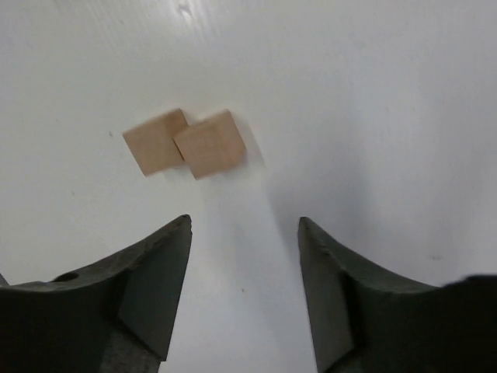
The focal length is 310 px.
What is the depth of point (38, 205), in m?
0.261
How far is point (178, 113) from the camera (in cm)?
19.5
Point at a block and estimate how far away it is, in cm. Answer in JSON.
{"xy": [211, 145], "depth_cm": 17.8}
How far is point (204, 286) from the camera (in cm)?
26.8
